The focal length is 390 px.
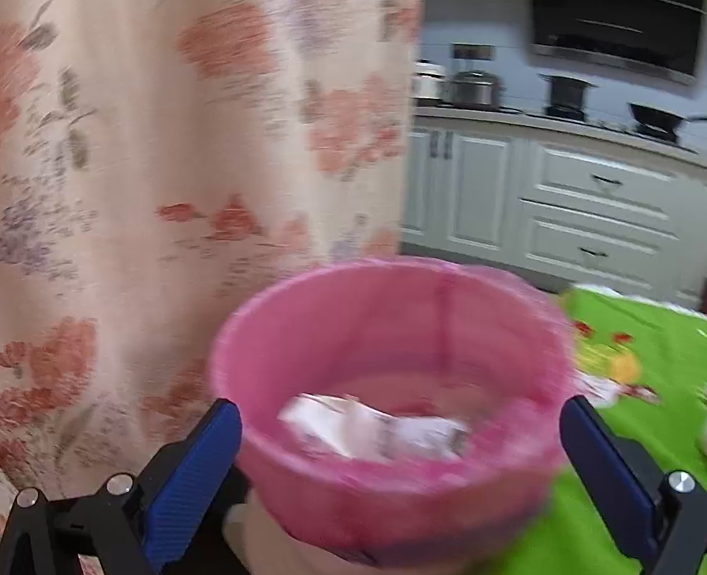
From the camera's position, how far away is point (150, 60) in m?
0.23

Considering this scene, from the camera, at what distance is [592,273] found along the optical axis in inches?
58.43

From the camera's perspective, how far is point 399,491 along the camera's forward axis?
0.14 meters

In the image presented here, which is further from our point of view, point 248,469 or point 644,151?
point 644,151

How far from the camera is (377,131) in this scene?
0.52 metres

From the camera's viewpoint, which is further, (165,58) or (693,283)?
(693,283)

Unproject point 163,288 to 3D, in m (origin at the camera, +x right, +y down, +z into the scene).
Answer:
(-0.167, 0.000, 0.311)

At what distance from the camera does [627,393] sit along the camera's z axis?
0.27 m

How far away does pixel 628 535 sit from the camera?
0.180 feet

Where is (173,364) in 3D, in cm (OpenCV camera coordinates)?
(-17.2, 7.1, 33.6)

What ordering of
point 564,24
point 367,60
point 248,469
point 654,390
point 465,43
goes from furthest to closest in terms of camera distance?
point 465,43, point 564,24, point 367,60, point 654,390, point 248,469

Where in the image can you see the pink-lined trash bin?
(395, 415)

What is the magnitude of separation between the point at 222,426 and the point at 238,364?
0.16 metres

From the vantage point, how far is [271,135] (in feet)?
1.03

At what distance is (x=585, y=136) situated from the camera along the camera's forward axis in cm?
128.9

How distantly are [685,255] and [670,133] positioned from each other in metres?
0.57

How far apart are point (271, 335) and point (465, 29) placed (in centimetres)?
225.5

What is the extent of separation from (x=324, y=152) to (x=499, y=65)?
6.345 feet
